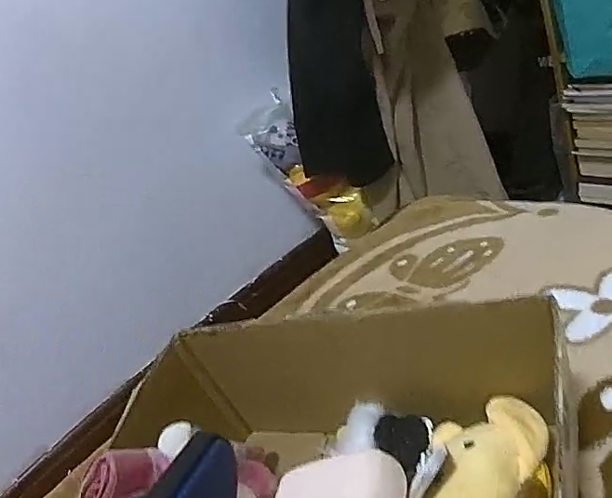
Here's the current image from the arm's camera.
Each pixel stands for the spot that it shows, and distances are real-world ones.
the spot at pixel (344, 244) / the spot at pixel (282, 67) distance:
45.0 cm
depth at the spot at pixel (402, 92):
114.4 cm
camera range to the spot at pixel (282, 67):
132.8 cm
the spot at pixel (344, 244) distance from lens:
136.3 cm
